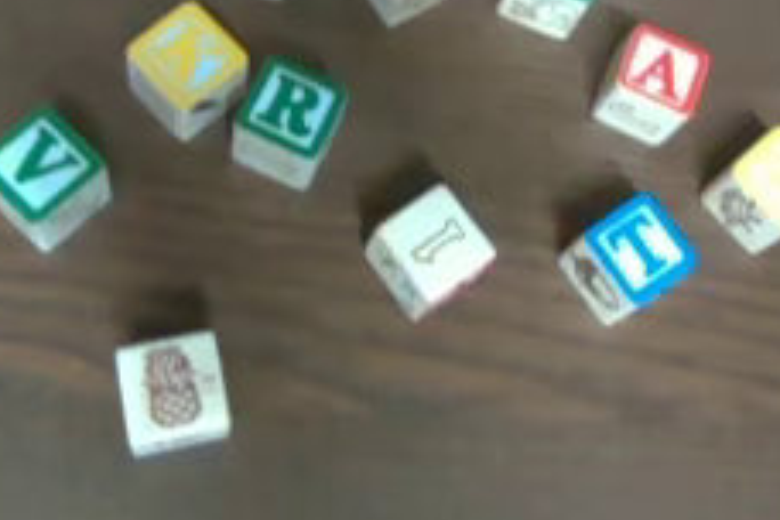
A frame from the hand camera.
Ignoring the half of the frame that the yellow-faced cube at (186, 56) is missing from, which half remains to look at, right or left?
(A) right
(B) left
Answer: (B)
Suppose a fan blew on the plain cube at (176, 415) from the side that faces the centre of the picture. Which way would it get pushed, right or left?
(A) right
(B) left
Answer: (B)
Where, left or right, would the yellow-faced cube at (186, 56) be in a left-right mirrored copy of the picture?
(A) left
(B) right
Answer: (B)
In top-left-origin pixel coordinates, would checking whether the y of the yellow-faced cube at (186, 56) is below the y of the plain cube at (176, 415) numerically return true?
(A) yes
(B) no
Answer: (A)
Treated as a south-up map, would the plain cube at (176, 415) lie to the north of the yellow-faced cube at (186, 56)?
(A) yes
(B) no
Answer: (A)
